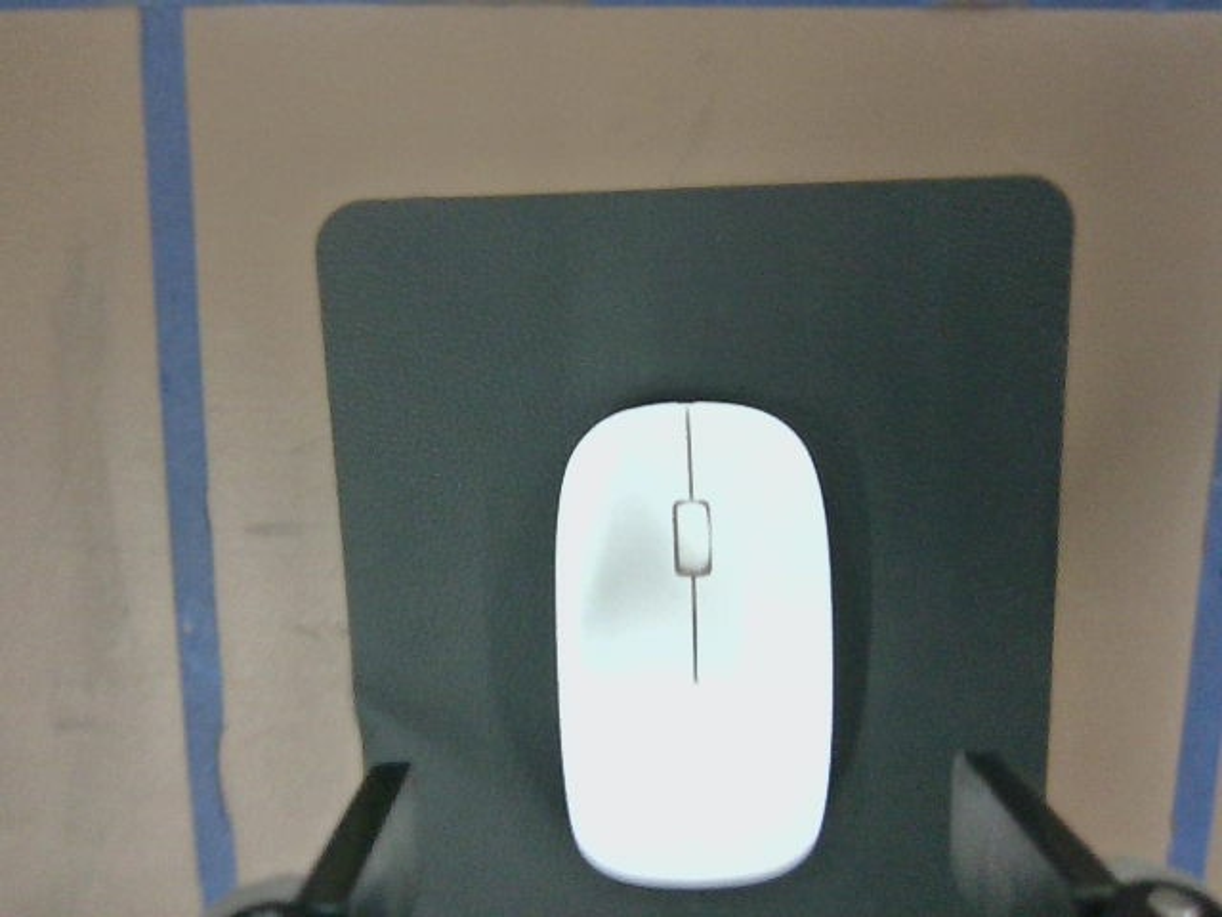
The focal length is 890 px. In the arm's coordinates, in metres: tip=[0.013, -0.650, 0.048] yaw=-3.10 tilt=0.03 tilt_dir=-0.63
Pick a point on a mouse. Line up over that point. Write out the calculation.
Mouse: pixel (694, 562)
Spot straight below the gripper: (675, 725)
Offset right in the image ≈ 0.004 m
Offset up in the image ≈ 0.035 m
Image right, in the arm's axes = (cos(yaw), sin(yaw)) = (cos(-3.10), sin(-3.10)) = (-0.999, -0.042)
Image up, in the arm's axes = (-sin(yaw), cos(yaw)) = (0.042, -0.999)
Move = offset right × image right + offset up × image up = 0.004 × (-0.999, -0.042) + 0.035 × (0.042, -0.999) = (-0.003, -0.035) m
New position = tip + move = (0.013, -0.650) + (-0.003, -0.035) = (0.010, -0.685) m
Distance to move = √((-0.003)² + (-0.035)²) = 0.035 m
Lined up before the move (within 0.02 m)? 0.035 ≥ 0.02, so no
